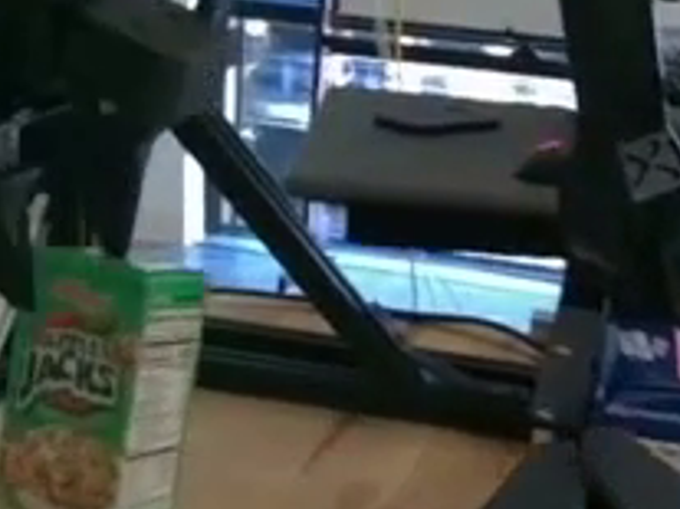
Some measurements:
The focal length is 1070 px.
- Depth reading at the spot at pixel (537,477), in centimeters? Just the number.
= 8.9
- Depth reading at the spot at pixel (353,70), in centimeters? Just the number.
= 354.2
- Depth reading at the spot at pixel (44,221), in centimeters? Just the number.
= 47.7
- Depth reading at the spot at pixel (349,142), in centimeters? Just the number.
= 113.5
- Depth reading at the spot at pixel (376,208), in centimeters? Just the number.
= 97.5
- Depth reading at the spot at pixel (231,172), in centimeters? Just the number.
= 63.3
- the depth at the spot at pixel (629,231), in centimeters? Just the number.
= 55.6
